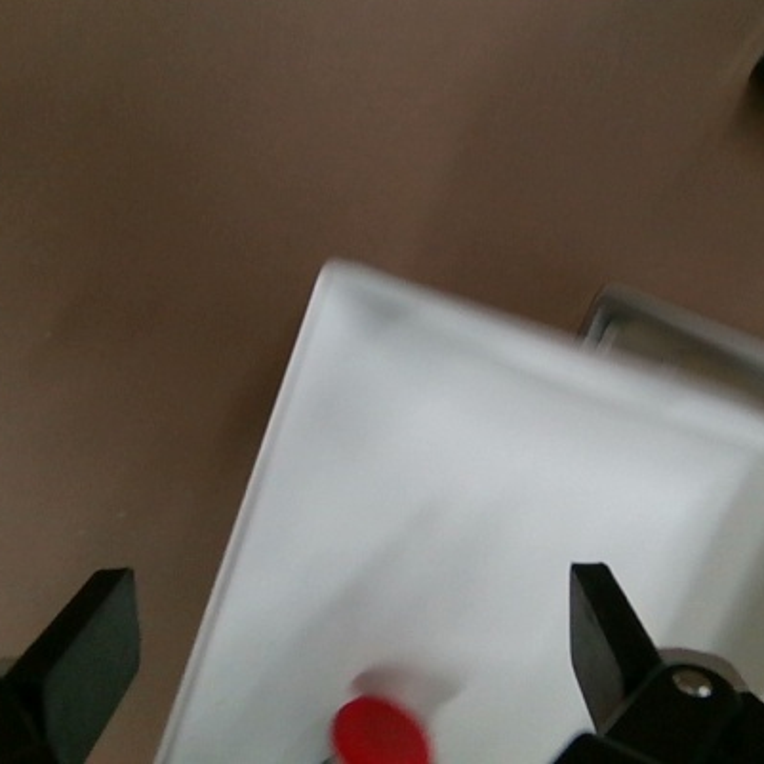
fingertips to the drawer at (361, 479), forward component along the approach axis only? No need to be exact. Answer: 10 centimetres
